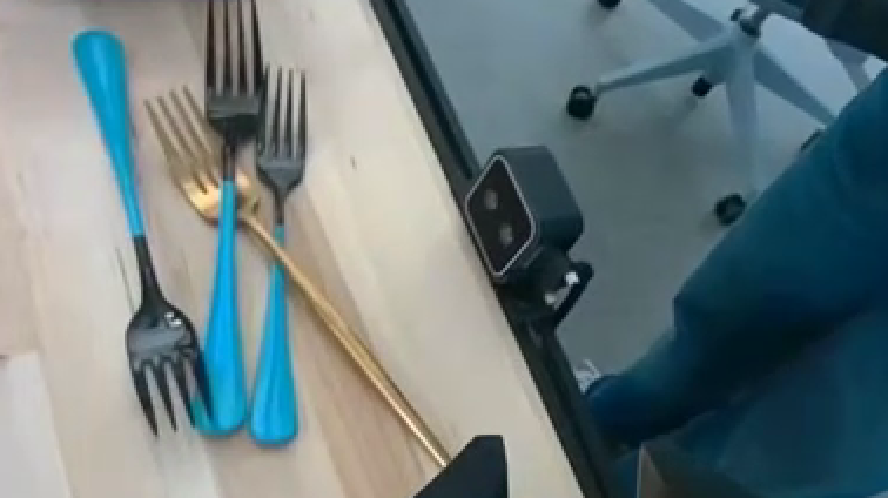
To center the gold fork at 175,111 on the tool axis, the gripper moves 160 millimetres left and 36 millimetres up.
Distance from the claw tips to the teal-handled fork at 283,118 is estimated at 300 millimetres.
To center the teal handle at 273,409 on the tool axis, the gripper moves 102 millimetres left and 72 millimetres down.
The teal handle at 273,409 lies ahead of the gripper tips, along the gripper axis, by 173 millimetres.
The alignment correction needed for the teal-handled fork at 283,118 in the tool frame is 116 millimetres left and 31 millimetres up.
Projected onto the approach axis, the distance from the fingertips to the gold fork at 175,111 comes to 258 millimetres.
